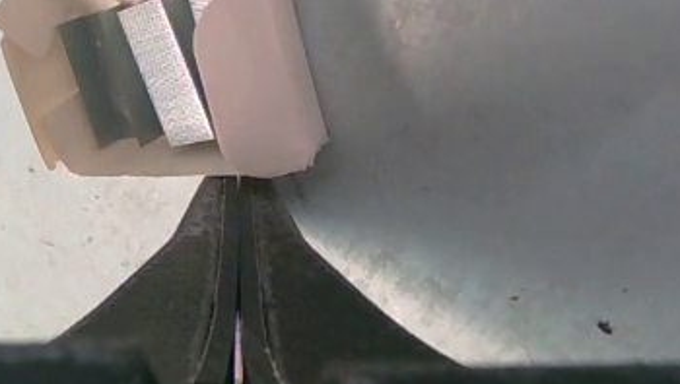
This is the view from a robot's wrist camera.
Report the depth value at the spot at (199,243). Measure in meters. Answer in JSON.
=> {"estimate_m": 0.105}
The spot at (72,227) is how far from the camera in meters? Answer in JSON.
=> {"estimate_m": 0.193}
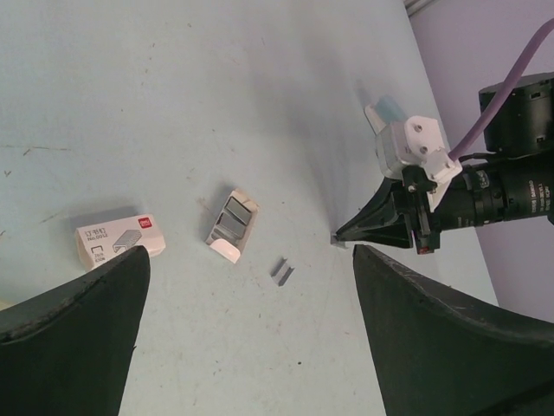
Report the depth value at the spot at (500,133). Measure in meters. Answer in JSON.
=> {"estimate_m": 0.317}
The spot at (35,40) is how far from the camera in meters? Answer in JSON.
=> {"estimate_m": 0.263}
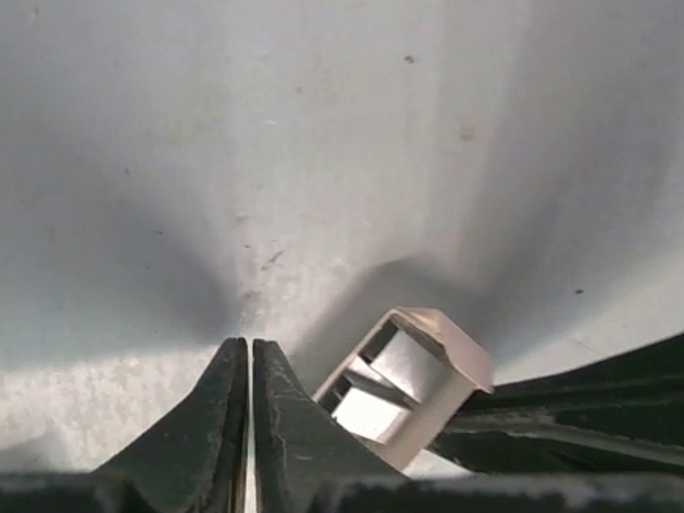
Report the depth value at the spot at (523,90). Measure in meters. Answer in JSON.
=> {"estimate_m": 0.166}
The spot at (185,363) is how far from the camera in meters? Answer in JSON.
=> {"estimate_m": 0.149}
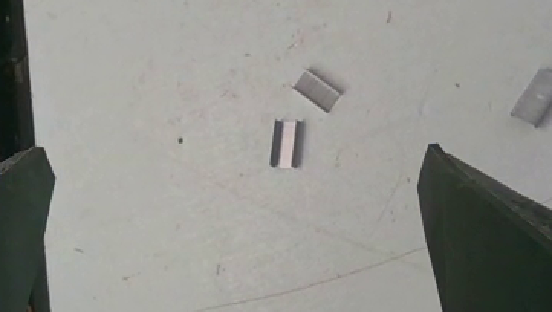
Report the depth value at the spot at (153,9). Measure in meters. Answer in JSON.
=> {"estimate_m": 0.418}
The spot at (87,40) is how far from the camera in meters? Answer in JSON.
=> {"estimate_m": 0.434}
